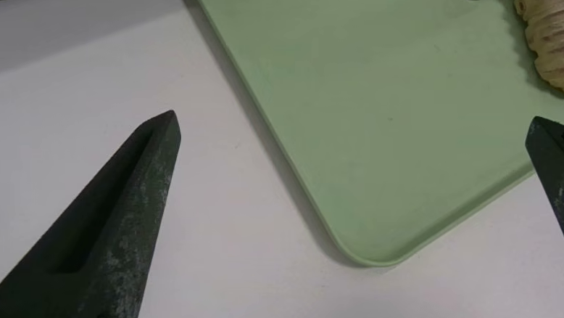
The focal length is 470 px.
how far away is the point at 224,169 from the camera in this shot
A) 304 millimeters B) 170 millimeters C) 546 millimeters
A
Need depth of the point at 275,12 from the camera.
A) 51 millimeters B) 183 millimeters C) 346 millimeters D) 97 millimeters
C
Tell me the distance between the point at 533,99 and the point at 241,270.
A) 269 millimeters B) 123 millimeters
A
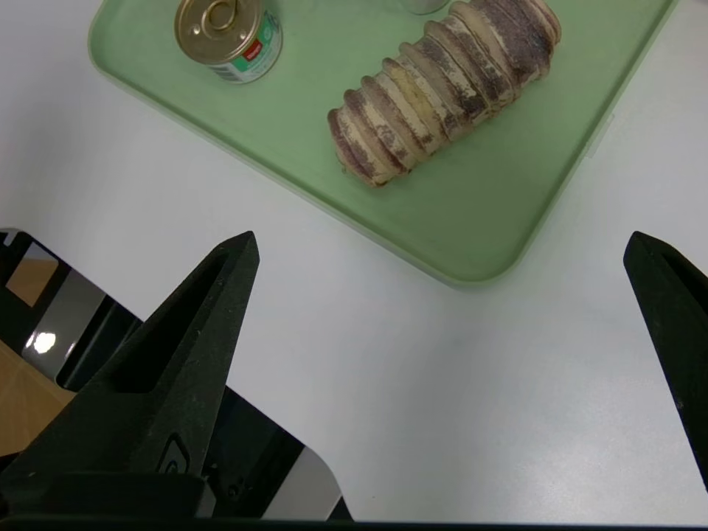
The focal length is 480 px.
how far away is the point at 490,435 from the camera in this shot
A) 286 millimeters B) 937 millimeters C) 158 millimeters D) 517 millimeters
A
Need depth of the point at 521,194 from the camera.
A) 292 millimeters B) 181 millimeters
A
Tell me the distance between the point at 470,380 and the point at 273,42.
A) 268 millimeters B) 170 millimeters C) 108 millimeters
A
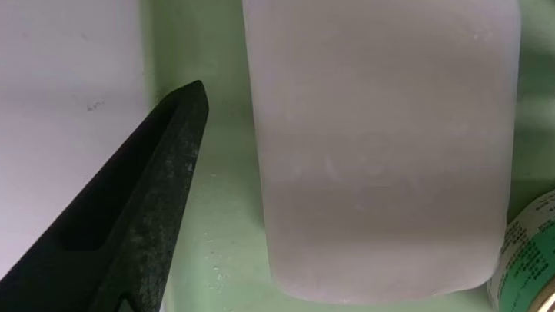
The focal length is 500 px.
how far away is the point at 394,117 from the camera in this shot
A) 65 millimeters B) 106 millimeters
B
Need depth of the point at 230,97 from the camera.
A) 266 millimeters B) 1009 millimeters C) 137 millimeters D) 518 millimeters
C
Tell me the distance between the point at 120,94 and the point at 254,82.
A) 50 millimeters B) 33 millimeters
A
